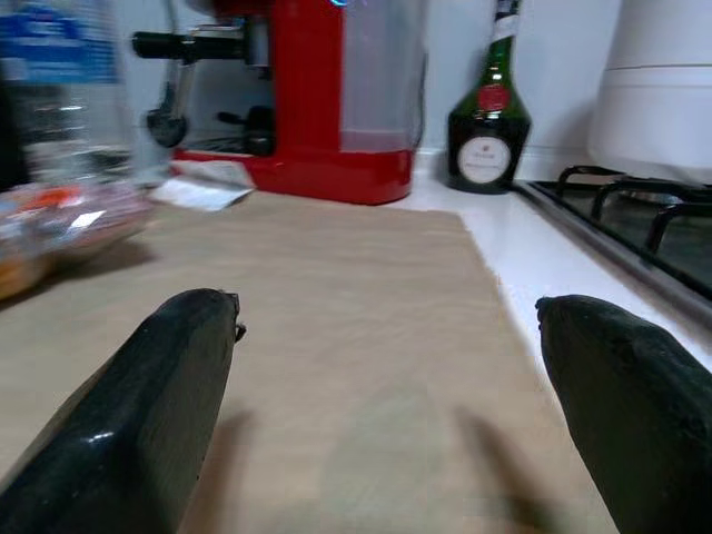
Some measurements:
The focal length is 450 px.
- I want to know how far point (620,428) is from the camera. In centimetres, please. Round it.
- about 7 cm
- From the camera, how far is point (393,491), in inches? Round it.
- about 5 in
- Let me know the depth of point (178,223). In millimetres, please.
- about 330 mm
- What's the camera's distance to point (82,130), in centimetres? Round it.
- about 27 cm
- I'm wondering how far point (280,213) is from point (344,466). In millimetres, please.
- about 271 mm
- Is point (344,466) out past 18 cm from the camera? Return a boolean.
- false
